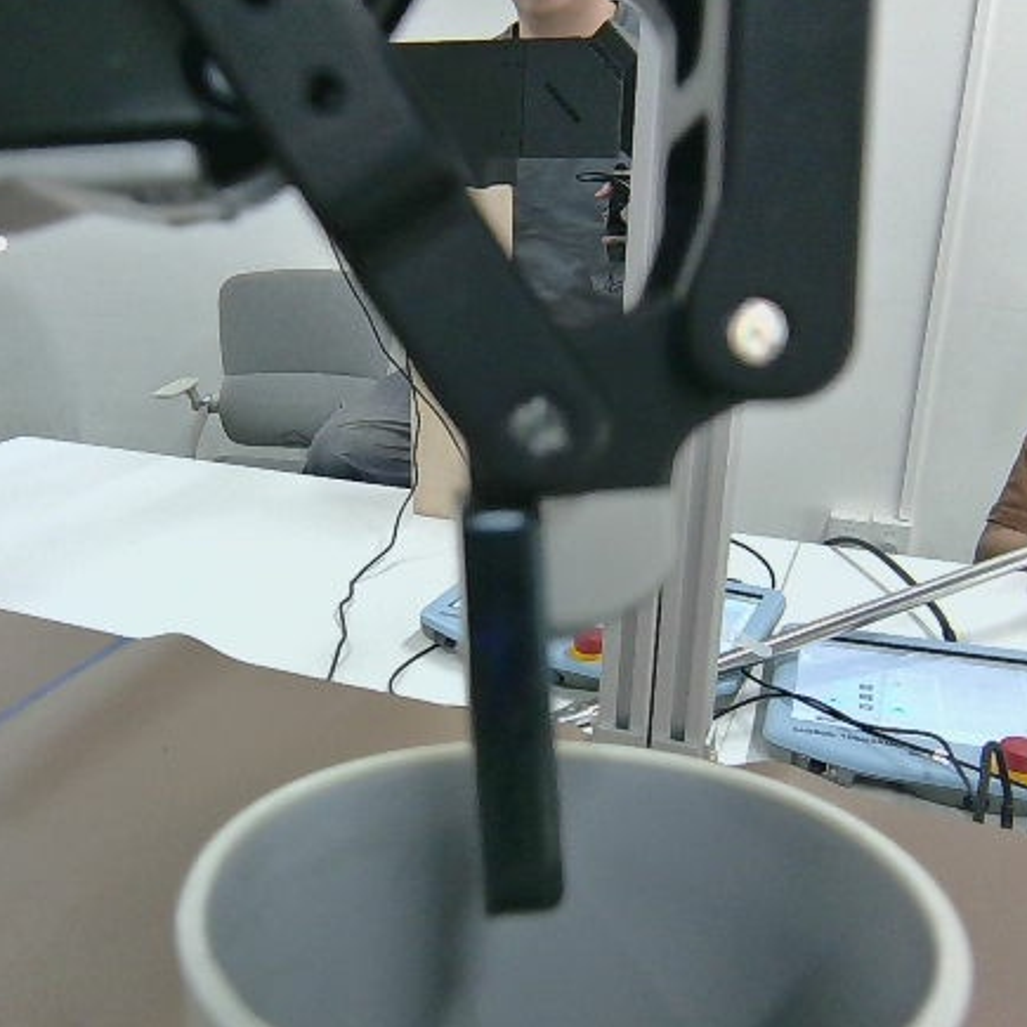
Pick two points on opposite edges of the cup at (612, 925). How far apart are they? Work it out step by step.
Actual span ≈ 8.6 cm
Edges: (178, 925), (959, 925)
Span in pixels = 959 - 178 = 781 px
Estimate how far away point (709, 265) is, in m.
0.098
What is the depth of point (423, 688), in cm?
95.7
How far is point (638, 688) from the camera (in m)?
0.623
